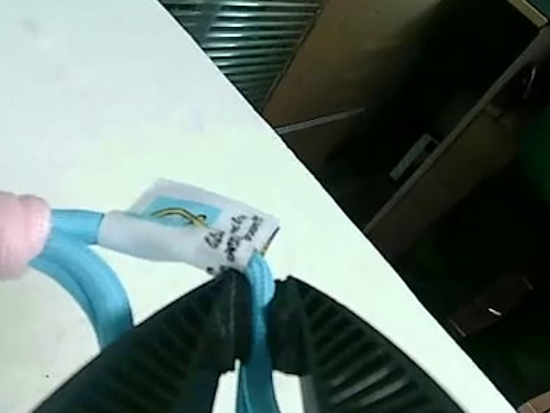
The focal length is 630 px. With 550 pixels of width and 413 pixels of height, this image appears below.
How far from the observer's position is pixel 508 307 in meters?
1.061

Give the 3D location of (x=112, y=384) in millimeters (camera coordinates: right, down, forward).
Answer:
(-26, 28, 102)

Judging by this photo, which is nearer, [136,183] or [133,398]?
[133,398]

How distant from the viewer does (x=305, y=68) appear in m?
1.465

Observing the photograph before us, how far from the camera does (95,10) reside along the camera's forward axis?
0.529 meters

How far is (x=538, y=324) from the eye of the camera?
1022 millimetres

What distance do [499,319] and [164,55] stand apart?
0.795 metres

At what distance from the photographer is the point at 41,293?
336 millimetres

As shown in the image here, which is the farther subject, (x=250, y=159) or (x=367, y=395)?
(x=250, y=159)

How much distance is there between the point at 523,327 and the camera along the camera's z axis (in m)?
1.042

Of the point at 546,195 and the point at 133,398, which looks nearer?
the point at 133,398

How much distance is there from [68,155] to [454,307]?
0.891 metres

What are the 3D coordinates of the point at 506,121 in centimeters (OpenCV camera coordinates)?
(46.1, -16.8, 125.0)

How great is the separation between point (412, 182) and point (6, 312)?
118.8 cm

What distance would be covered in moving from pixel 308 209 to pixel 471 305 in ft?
2.351

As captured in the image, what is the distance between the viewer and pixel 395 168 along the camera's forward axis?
224.4 centimetres

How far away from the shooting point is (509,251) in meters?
1.037

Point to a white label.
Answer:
[198, 229]
